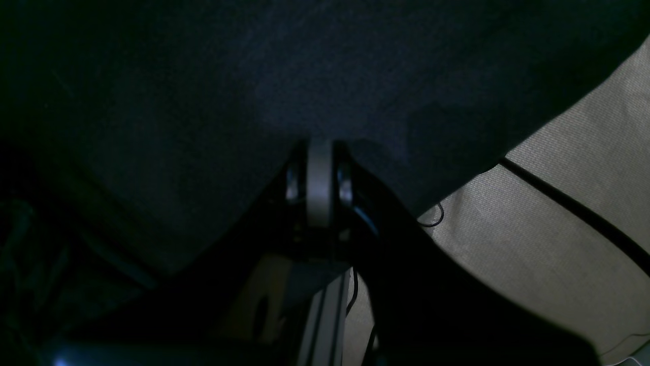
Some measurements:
Query: Determine whether point (413, 156) is positioned at a distance of less than 30 cm from the camera. Reply YES or NO.
Result: YES
Query: Work out how far point (453, 102) is from the camera's viewpoint.
Result: 12.7 cm
Query: Report the depth value at point (579, 253).
Result: 90.3 cm
Query: Need the farther of point (395, 154) and point (484, 209) from the camera.
Result: point (484, 209)
Query: distance camera point (71, 25)
Result: 13.7 cm
Query: the camera and point (144, 133) more than 35 cm apart? Reply YES or NO.
Result: NO
